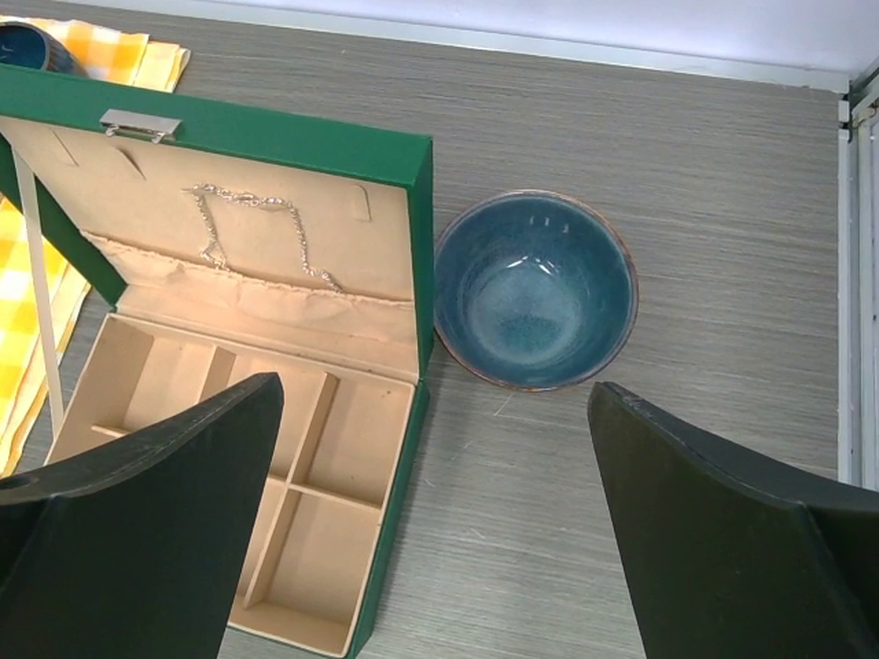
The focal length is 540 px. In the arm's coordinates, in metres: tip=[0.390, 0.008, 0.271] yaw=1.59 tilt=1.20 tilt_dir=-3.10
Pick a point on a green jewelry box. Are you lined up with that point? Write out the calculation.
Green jewelry box: pixel (252, 239)
Going straight down, the gripper lands at: (454, 466)
Gap right in the image ≈ -0.107 m
Gap up in the image ≈ 0.109 m
Image right, in the arm's axes = (cos(yaw), sin(yaw)) = (cos(1.59), sin(1.59)) = (-0.019, 1.000)
Image up, in the arm's axes = (-sin(yaw), cos(yaw)) = (-1.000, -0.019)
Move = gap right · image right + gap up · image up = -0.107 · (-0.019, 1.000) + 0.109 · (-1.000, -0.019) = (-0.107, -0.109) m
Goal = tip + move = (0.390, 0.008) + (-0.107, -0.109) = (0.283, -0.101) m
Distance to move = √((-0.107)² + (-0.109)²) = 0.153 m
Lined up (within 0.02 m)? 0.153 ≥ 0.02, so no
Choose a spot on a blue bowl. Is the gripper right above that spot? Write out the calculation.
Blue bowl: pixel (536, 273)
Going straight down, the gripper lands at: (454, 466)
Gap right in the image ≈ 0.063 m
Gap up in the image ≈ 0.141 m
Image right, in the arm's axes = (cos(yaw), sin(yaw)) = (cos(1.59), sin(1.59)) = (-0.019, 1.000)
Image up, in the arm's axes = (-sin(yaw), cos(yaw)) = (-1.000, -0.019)
Move = gap right · image right + gap up · image up = 0.063 · (-0.019, 1.000) + 0.141 · (-1.000, -0.019) = (-0.142, 0.060) m
Goal = tip + move = (0.390, 0.008) + (-0.142, 0.060) = (0.248, 0.068) m
Distance to move = √((-0.142)² + 0.060²) = 0.154 m
Lined up (within 0.02 m)? 0.154 ≥ 0.02, so no
